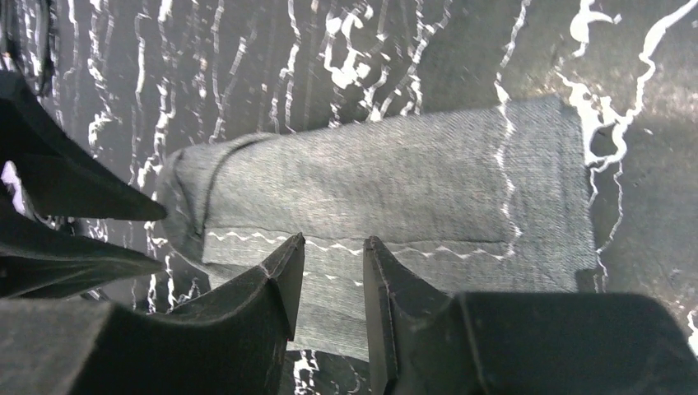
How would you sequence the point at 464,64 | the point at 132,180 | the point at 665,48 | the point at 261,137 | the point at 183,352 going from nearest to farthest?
the point at 183,352 < the point at 665,48 < the point at 464,64 < the point at 261,137 < the point at 132,180

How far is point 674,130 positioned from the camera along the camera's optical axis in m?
0.135

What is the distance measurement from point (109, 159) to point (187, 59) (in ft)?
0.581

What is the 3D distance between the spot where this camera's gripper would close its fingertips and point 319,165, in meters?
0.063

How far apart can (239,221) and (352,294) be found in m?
0.096

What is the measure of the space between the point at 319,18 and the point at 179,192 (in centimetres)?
16.0

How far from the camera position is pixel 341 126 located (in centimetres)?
19.8

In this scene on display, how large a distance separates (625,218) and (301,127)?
0.585 feet

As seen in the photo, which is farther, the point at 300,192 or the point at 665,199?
the point at 300,192

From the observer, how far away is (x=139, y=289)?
39.2 centimetres

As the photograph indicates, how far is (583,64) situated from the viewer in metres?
0.147

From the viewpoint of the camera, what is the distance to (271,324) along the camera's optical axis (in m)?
0.092

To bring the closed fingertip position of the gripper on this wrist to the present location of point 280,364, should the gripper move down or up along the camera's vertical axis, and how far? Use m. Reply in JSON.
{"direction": "down", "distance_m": 0.031}

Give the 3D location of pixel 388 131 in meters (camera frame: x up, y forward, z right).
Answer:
(0.034, 0.175, 0.019)

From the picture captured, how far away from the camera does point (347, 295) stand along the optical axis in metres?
0.219

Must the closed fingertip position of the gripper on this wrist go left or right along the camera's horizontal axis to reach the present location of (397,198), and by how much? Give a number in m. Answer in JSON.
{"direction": "right", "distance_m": 0.032}

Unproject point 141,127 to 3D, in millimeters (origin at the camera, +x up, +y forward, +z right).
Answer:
(71, 339, -199)

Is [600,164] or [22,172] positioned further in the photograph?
[22,172]

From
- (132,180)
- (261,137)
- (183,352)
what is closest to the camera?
(183,352)

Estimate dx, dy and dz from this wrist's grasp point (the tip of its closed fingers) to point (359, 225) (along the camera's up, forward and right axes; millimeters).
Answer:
(4, 54, 13)

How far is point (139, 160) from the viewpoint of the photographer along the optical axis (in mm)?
349

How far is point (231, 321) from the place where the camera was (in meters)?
0.062

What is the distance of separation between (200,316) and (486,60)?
162mm

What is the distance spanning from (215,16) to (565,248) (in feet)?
0.887

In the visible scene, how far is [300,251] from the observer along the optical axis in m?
0.145

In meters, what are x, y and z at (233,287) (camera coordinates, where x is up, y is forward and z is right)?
(-0.022, 0.091, -0.030)
